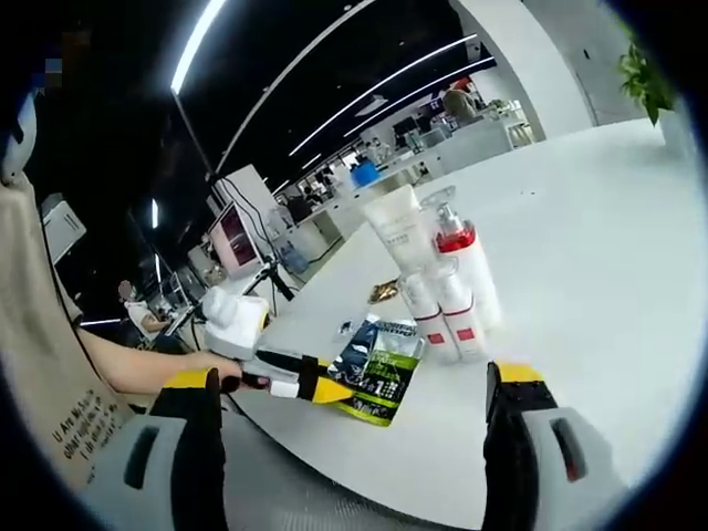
depth at the point at (x=430, y=393) (millimetres):
212
point-to-point distance the point at (x=180, y=415)–the point at (x=450, y=240) (millimetres):
223
range to the point at (x=450, y=240) (millimetres):
199
measured distance the point at (x=281, y=314) to the point at (x=430, y=393) (millimetres):
543
straight-line distance the point at (x=240, y=383) to the point at (x=347, y=381) (millimetres):
137
the point at (x=347, y=381) distance to camera (millimetres):
272
depth of the point at (x=180, y=415) (millimetres):
53
